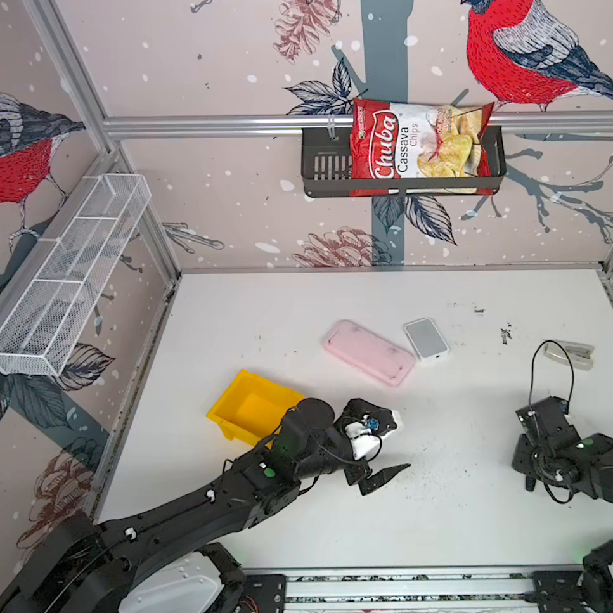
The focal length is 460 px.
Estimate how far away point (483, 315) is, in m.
1.138
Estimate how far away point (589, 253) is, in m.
1.243
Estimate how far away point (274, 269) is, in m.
1.274
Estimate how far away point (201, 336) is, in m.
1.100
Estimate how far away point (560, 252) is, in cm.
124.6
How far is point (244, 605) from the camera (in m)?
0.736
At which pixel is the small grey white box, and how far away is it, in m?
(426, 341), 1.062 m
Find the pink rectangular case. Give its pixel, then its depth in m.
(385, 360), 1.028 m
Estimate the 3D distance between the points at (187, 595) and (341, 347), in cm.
57.1
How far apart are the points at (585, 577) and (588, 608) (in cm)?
10.4
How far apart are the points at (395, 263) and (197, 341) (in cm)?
54.6
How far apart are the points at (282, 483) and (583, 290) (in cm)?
93.3
